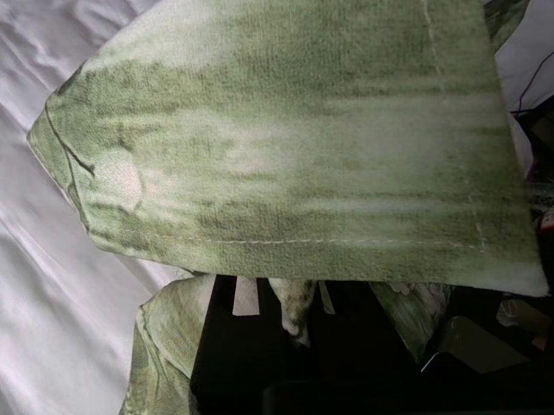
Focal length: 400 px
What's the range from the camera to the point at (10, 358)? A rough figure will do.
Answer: 10 in
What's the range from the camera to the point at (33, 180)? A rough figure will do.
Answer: 13 in
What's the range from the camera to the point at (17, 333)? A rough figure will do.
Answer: 11 in
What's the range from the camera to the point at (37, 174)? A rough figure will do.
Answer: 13 in
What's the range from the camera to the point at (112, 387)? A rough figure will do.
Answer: 11 in
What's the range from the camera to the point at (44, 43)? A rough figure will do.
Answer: 15 in
